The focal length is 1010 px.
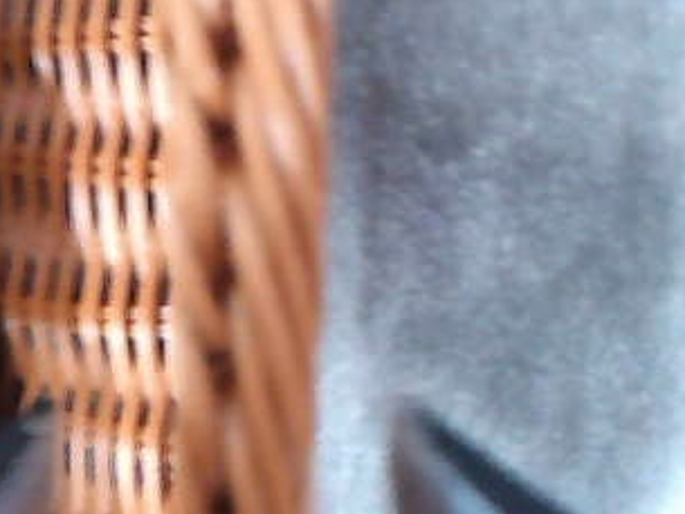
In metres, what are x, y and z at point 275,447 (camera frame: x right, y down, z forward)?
(-0.007, 0.018, 0.098)

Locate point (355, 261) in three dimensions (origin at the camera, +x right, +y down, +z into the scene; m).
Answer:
(0.002, 0.001, 0.158)

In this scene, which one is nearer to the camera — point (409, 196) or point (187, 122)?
point (187, 122)

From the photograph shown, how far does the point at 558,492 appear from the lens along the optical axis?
151 mm

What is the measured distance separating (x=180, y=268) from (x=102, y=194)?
0.181 ft

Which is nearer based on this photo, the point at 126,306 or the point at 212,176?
the point at 212,176

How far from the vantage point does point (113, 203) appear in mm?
145

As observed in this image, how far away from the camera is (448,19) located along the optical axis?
0.147 m

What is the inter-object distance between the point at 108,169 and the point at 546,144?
0.204 feet

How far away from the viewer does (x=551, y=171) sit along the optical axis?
5.69 inches

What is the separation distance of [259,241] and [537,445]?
0.074m

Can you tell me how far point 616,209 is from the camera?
14.2 centimetres

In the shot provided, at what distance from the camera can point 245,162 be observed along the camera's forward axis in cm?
9.2

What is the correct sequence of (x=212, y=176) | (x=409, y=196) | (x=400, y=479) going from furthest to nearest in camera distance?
1. (x=409, y=196)
2. (x=400, y=479)
3. (x=212, y=176)

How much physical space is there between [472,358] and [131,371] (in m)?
0.050

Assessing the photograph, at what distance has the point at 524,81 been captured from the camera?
14.4 centimetres

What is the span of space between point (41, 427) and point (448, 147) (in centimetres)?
7.1

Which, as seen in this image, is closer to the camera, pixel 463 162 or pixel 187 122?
pixel 187 122

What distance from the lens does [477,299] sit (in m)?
0.151

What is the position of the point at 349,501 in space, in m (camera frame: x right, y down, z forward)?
(0.001, 0.039, 0.164)

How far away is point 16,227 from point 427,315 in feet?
0.209

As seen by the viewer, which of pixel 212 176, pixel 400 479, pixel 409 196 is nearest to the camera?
pixel 212 176

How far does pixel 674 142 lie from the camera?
138 mm
